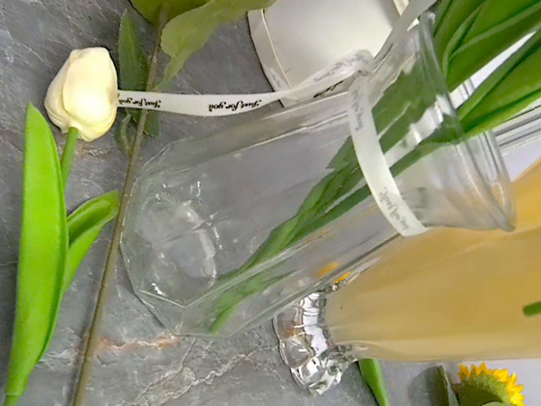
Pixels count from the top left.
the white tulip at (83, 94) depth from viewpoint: 0.252 meters.
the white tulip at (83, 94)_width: 0.033 meters.
